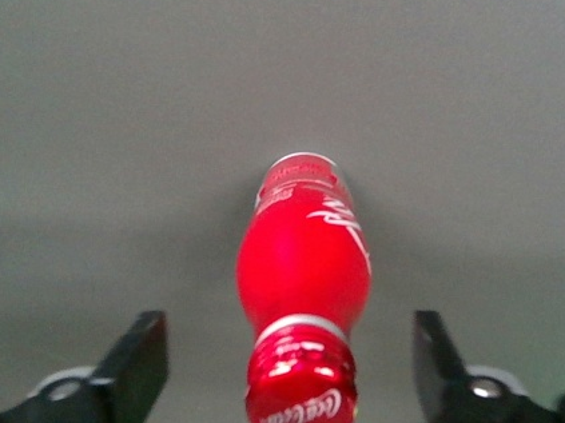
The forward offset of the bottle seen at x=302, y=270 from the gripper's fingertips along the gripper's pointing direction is 0.2 inches.
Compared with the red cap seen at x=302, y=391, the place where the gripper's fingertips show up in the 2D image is higher.
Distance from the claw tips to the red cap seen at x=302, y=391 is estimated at 1.2 inches.
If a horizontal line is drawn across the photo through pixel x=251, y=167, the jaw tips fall below it.
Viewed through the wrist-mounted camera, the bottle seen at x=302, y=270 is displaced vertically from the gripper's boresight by 0.6 inches up.
